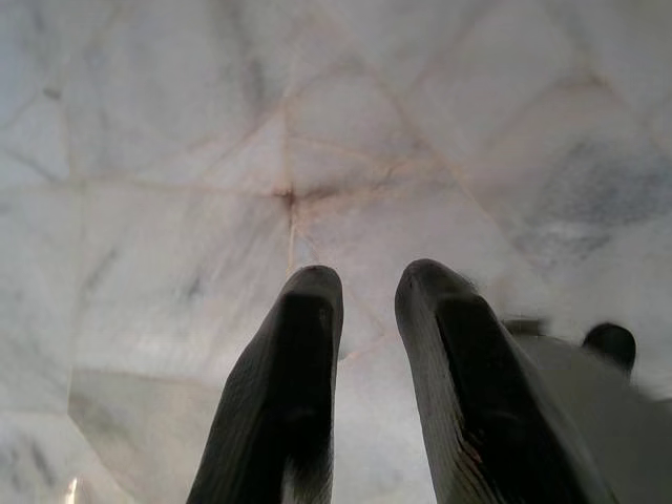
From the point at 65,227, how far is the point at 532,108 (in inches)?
32.45

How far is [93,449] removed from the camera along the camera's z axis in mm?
761

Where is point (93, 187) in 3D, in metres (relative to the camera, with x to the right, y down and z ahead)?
(-0.446, -0.120, 0.780)

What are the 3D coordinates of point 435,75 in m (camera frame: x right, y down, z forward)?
(0.150, -0.275, 0.660)

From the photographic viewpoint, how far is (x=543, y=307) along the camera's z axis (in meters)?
0.642

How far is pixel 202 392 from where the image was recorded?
2.372 ft

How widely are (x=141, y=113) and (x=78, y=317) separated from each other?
38.3 centimetres

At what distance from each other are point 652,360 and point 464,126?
17.33 inches

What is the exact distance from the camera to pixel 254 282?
0.703 metres

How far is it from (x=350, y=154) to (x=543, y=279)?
350 millimetres

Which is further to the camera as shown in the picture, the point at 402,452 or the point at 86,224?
the point at 86,224

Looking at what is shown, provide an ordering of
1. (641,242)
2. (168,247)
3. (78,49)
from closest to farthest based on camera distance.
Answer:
(641,242), (168,247), (78,49)

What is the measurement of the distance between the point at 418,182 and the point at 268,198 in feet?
0.790

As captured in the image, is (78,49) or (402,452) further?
(78,49)

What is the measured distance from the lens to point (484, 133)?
0.649 meters

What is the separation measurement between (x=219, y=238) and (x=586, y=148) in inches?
23.04

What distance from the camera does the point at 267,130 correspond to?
0.699 m

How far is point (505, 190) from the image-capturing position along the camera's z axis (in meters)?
0.646

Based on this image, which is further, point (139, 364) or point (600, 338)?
point (139, 364)

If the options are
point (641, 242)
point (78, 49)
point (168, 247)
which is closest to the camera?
point (641, 242)

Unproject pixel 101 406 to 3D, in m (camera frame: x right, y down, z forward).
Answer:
(-0.419, 0.272, 0.756)

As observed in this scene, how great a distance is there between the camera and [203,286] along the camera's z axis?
2.354ft

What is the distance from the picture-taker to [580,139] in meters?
0.634
